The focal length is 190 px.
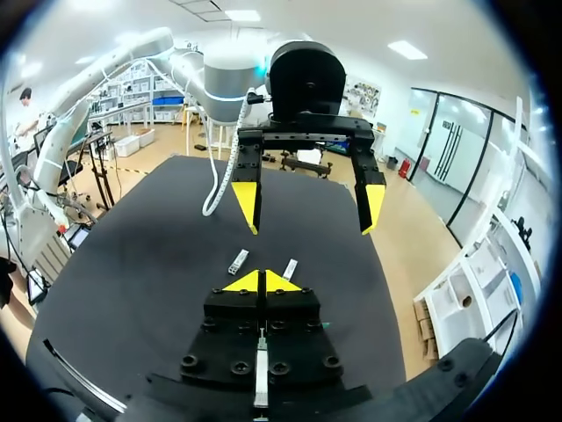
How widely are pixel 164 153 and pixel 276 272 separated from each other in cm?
269.4

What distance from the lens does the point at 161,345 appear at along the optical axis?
16.9 centimetres

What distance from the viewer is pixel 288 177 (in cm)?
62.7

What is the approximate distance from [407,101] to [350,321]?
525.0 cm

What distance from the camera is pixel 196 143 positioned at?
8.826 ft

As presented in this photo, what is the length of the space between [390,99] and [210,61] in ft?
15.989

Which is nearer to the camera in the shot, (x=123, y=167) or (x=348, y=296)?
(x=348, y=296)

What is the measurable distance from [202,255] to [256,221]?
0.224m

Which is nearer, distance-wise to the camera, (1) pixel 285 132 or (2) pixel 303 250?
(1) pixel 285 132

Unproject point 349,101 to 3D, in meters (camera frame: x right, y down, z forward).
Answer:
(1.834, -2.349, 3.471)

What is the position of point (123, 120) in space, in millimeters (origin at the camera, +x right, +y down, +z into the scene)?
(-3866, -2254, 3419)

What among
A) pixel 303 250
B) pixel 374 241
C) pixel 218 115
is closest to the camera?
pixel 218 115

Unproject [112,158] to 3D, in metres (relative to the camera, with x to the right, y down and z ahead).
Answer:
(-2.402, -0.708, 2.045)

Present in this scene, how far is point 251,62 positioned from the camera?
0.230 m

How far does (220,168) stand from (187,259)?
36.7 cm

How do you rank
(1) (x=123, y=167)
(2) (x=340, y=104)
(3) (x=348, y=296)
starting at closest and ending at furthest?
(2) (x=340, y=104) < (3) (x=348, y=296) < (1) (x=123, y=167)

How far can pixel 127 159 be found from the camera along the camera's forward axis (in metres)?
2.098

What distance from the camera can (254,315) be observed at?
0.069 metres

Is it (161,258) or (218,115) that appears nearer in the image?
(161,258)

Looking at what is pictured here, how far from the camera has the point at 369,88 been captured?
320.3 centimetres

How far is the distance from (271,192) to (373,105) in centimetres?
445.4

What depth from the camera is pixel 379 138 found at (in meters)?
3.776

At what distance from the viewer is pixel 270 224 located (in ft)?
1.384
